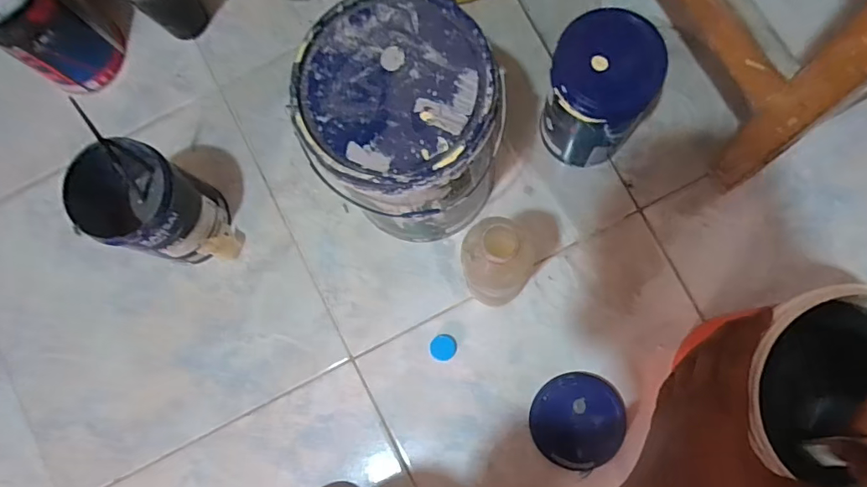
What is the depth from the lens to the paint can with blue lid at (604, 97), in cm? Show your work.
Edge pixels: (599, 8), (598, 164)
Physical size parallel to the image plane ≈ 17.4 cm
Size in pixels = √((599 − 598)² + (164 − 8)²) = 156 px
Focal length ≈ 500 px
Depth = focal length × physical size / size in pixels = 500 × 17.4 / 156 = 55.8 cm
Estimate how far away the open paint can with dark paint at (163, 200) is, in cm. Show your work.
Edge pixels: (78, 154), (242, 235)
Physical size parallel to the image plane ≈ 20.7 cm
Size in pixels = √((242 − 78)² + (235 − 154)²) = 183 px
Depth = focal length × physical size / size in pixels = 500 × 20.7 / 183 = 56.6 cm
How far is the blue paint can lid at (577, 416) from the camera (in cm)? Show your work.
Edge pixels: (577, 371), (577, 471)
Physical size parallel to the image plane ≈ 11.8 cm
Size in pixels = 471 − 371 = 100 px
Depth = focal length × physical size / size in pixels = 500 × 11.8 / 100 = 59.0 cm
